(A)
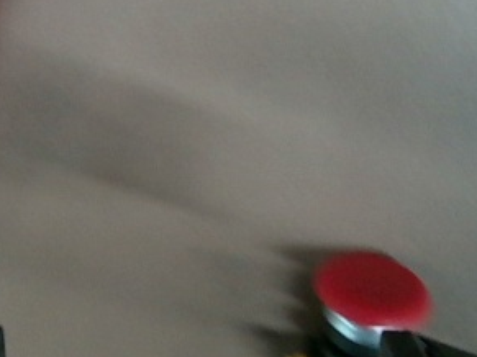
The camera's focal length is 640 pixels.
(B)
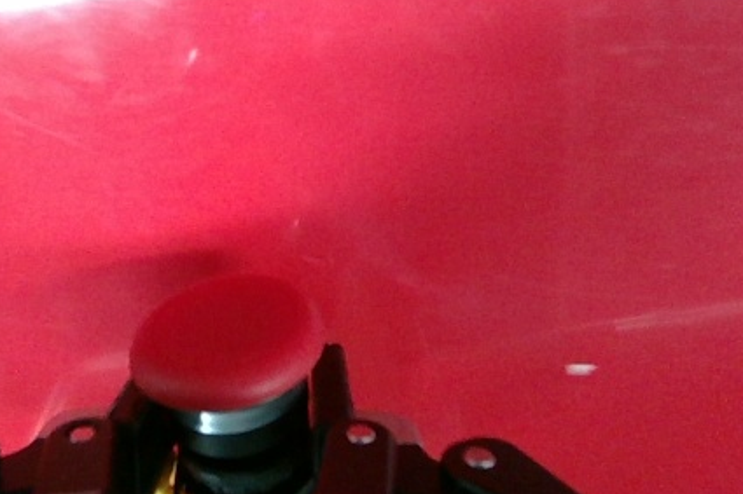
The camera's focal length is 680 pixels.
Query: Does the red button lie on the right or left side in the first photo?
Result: Right
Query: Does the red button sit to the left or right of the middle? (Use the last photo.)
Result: Left
